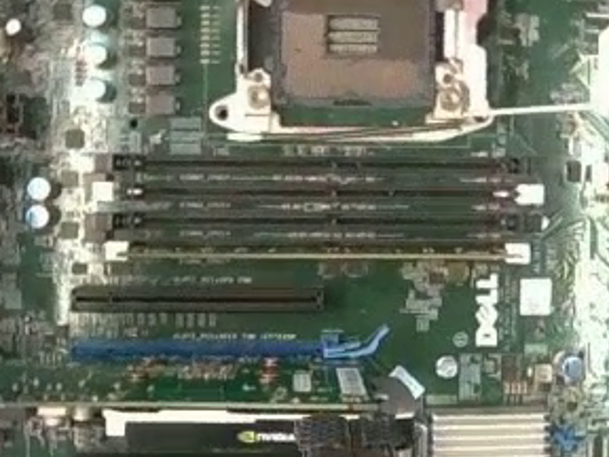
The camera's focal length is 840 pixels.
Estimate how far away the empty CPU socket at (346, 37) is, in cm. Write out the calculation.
Real size ≈ 8.5 cm
Edge pixels: (240, 37), (476, 37)
Apparent size = 476 - 240 = 236 px
Distance = focal length * real size / apparent size = 840 * 8.5 / 236 = 30.3 cm
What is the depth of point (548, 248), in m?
0.306
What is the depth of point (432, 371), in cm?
30.5
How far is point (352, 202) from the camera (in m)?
0.302
